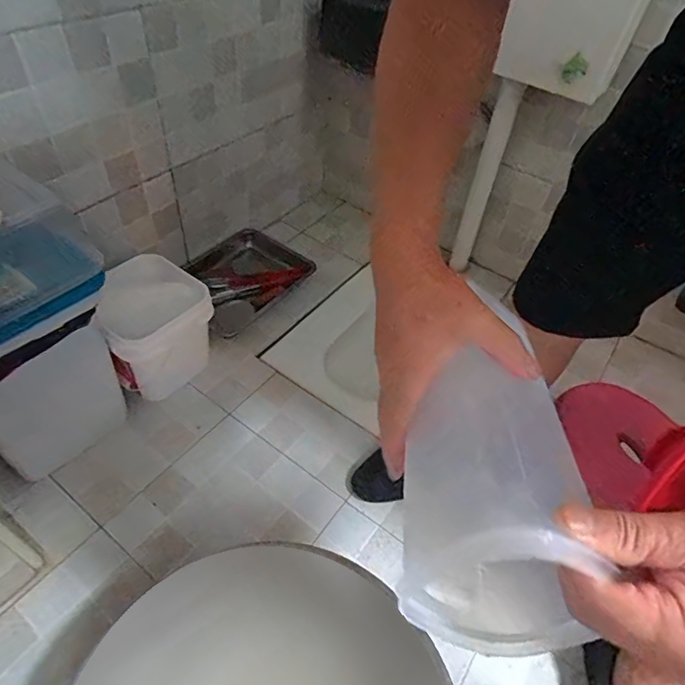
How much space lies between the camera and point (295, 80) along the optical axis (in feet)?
4.265

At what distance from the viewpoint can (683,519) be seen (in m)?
0.239

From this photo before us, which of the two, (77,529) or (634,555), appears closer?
(634,555)

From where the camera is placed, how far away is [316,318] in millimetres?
1198

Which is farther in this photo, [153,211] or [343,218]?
[343,218]

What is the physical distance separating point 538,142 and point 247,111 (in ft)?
2.276

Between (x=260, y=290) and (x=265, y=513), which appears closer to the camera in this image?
(x=265, y=513)

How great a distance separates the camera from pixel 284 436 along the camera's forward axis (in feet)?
3.146

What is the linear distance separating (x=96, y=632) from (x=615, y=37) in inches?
49.97

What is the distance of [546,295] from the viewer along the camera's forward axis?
0.601m

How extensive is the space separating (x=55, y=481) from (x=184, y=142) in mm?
734

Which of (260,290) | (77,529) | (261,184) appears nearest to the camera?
(77,529)

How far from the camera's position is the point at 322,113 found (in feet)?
4.732

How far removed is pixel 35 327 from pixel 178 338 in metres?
0.277

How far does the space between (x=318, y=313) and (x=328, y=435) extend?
361 mm

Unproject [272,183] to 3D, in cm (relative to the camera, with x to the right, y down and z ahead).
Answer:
(-20.9, -47.4, 142.7)

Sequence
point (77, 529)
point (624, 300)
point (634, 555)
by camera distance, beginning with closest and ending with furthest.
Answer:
1. point (634, 555)
2. point (624, 300)
3. point (77, 529)

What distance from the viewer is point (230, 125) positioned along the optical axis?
3.743 feet

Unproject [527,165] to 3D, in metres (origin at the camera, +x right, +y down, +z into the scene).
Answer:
(0.433, -0.414, 1.121)

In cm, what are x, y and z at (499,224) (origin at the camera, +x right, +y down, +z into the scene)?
(38.5, -28.9, 117.0)

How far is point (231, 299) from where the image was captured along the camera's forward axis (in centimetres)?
118.0

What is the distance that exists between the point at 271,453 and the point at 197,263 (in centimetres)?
57.6

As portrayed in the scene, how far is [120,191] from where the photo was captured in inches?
39.01
